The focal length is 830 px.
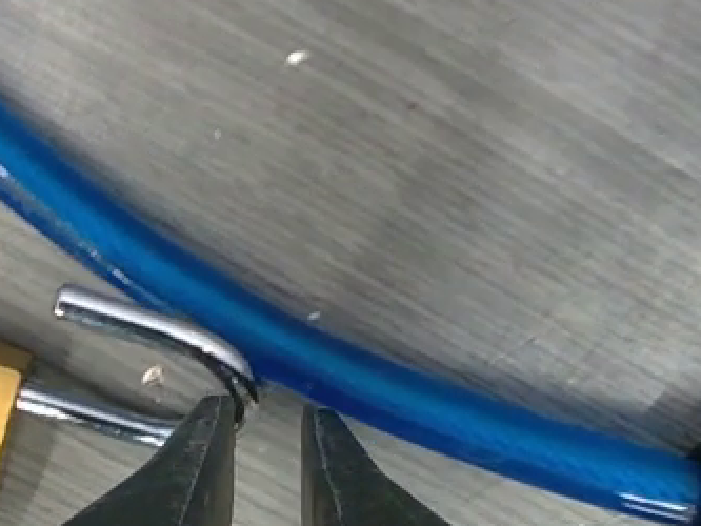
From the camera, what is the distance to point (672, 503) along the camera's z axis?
14.3 centimetres

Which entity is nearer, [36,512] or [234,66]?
[234,66]

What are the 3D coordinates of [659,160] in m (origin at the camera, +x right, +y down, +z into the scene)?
(0.050, -0.016, 0.141)

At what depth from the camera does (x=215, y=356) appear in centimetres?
14.5

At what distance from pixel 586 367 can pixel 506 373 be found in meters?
0.014

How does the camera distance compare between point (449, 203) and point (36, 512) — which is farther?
point (36, 512)

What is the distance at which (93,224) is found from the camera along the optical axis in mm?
141

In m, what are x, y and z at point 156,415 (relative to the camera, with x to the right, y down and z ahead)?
(-0.038, 0.030, 0.159)

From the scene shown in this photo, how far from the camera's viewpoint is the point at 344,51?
0.138 m

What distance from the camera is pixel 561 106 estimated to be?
13.9cm

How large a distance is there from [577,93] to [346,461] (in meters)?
0.071

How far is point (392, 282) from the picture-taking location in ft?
0.488

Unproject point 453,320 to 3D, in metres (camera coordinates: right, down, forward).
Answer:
(0.018, 0.011, 0.150)

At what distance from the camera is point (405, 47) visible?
0.137 metres

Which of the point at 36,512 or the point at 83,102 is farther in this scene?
the point at 36,512

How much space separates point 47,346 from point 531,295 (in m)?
0.091

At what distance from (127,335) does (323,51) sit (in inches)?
2.37

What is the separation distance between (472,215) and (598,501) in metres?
0.055

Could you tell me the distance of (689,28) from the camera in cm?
13.5

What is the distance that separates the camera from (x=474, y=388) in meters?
0.154

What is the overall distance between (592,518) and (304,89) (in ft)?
0.322
